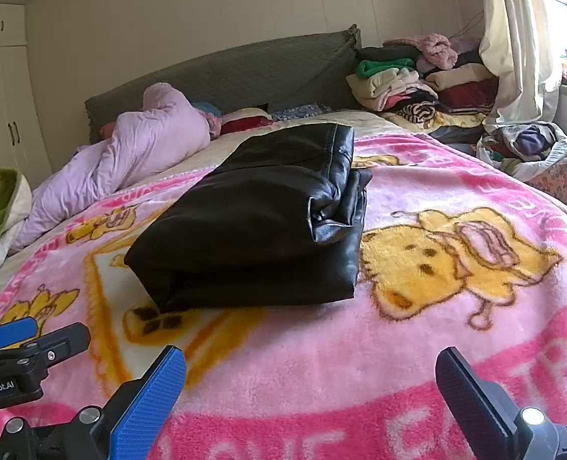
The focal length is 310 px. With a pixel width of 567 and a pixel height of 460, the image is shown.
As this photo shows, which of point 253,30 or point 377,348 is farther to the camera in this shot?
point 253,30

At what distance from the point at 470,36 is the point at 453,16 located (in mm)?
652

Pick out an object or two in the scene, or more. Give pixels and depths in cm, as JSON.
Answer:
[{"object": "bag", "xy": [528, 148], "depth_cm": 108.2}]

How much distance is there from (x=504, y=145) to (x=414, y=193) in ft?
4.144

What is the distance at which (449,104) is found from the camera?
1467mm

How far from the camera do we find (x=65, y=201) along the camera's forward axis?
0.888 meters

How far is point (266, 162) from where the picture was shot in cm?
37.5

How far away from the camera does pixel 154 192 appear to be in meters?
0.762

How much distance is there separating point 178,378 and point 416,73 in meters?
1.854

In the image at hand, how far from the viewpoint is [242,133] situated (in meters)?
1.670

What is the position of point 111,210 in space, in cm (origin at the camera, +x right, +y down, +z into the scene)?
(-44.8, -6.1, 71.9)

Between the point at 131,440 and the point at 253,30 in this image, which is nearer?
the point at 131,440

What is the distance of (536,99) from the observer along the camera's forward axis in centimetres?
115.8

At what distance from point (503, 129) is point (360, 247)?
1517 mm

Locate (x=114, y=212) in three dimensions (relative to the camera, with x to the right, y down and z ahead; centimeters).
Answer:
(-42.7, -5.4, 70.2)

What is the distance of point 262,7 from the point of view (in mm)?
1918

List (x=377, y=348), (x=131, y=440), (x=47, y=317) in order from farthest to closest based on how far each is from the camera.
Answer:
(x=47, y=317) → (x=377, y=348) → (x=131, y=440)

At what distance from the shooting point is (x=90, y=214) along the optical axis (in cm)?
72.0
